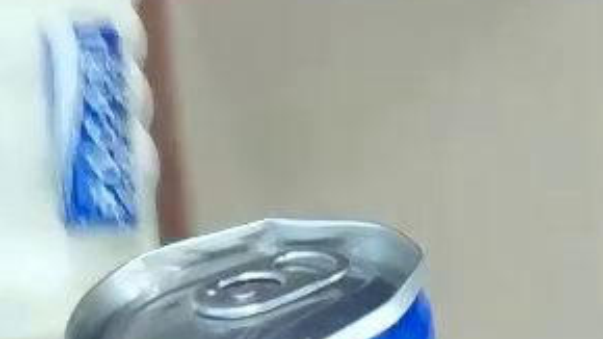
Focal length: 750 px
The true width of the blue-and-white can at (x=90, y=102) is 5.7 cm.
